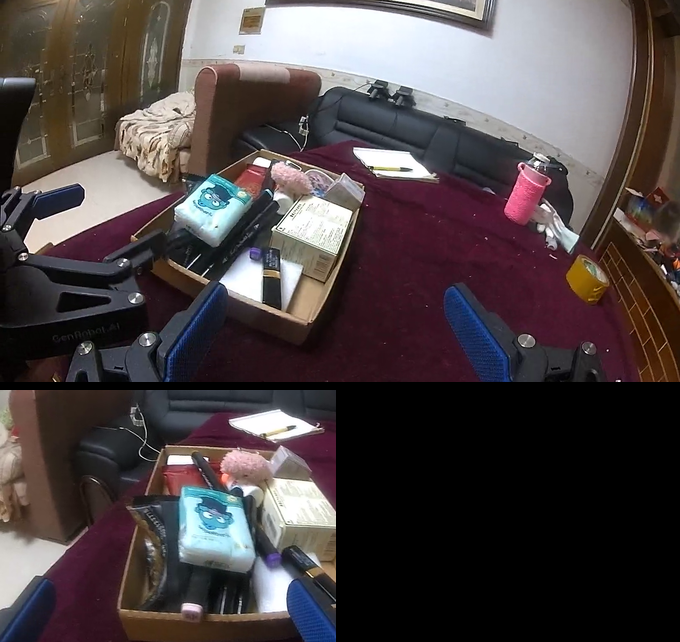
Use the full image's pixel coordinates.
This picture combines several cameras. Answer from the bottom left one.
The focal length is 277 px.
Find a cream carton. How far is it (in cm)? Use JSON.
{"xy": [302, 515], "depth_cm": 24.7}
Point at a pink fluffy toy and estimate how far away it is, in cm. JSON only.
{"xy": [247, 466], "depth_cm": 28.9}
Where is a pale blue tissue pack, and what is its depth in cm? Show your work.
Location: (212, 530)
Edges: (178, 523), (252, 535)
Apparent size = √((252 - 178)² + (535 - 523)²) = 75 px
Actual size ≈ 5.8 cm
Depth = focal length · actual size / apparent size = 277 · 5.8 / 75 = 21.4 cm
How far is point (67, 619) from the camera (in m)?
0.218
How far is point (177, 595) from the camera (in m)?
0.195
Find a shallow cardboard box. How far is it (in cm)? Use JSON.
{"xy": [208, 624], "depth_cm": 17.1}
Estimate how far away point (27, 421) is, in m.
1.145
